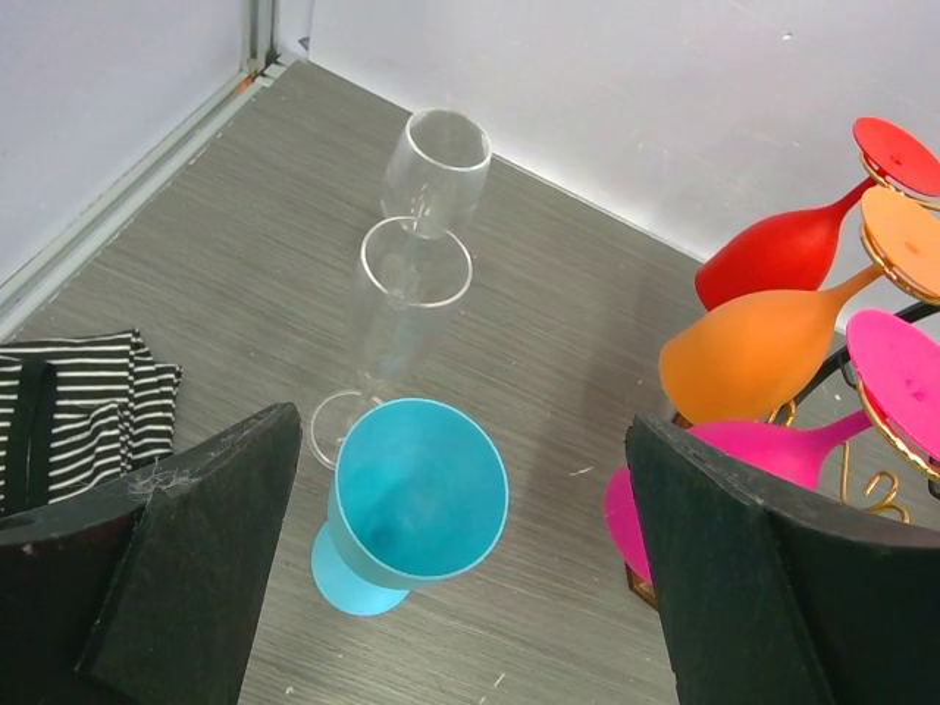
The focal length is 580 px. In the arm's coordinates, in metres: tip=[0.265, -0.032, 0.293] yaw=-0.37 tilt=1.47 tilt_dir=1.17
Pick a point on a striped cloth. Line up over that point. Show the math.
Striped cloth: at (85, 403)
Going straight down, the gripper lands at: (362, 557)
Offset right in the picture ≈ -0.176 m
Offset up in the picture ≈ 0.113 m
Picture right, in the arm's axes = (cos(yaw), sin(yaw)) = (cos(-0.37), sin(-0.37)) = (0.932, -0.362)
Picture up, in the arm's axes = (-sin(yaw), cos(yaw)) = (0.362, 0.932)
Move = offset right × picture right + offset up × picture up = -0.176 × (0.932, -0.362) + 0.113 × (0.362, 0.932) = (-0.123, 0.169) m
Target = tip + move = (0.265, -0.032) + (-0.123, 0.169) = (0.142, 0.137) m
Distance to move = √((-0.123)² + 0.169²) = 0.209 m
Lined up to begin with (within 0.02 m)? 0.209 ≥ 0.02, so no
